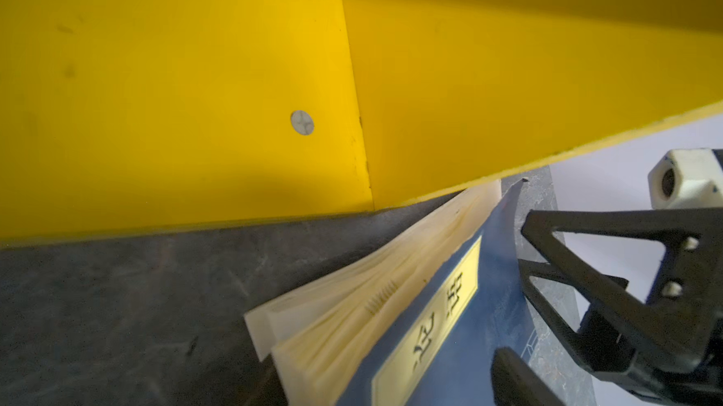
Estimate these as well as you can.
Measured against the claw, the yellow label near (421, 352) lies right.
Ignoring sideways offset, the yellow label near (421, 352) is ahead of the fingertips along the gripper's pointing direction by 1 centimetre.
